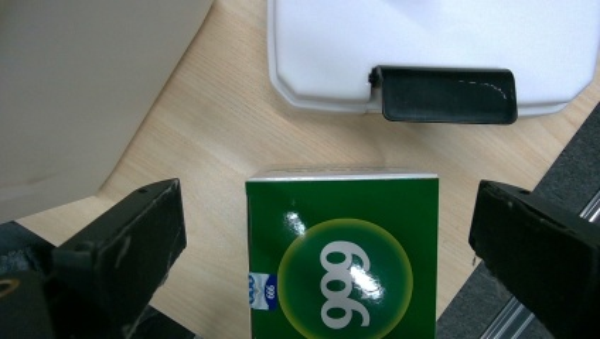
Prompt: Now determine: the scuffed black clip located at (457,95) or the green box, which is farther from the camera?
Response: scuffed black clip

Prompt: How long is the scuffed black clip located at (457,95) from one end to the other, in m? Number only.
Response: 0.067

